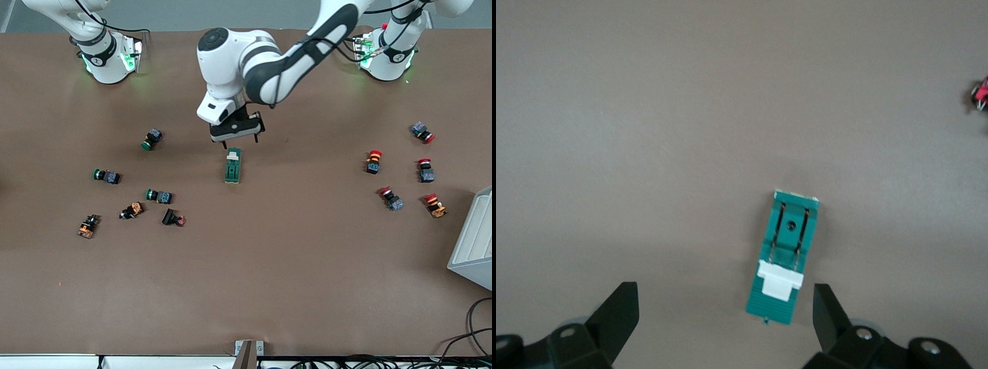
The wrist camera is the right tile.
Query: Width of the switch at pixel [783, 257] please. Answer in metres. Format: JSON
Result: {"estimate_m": 0.042}
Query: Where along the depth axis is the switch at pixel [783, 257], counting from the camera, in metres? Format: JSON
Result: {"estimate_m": 0.262}
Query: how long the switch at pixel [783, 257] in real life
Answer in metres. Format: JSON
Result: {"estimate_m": 0.123}
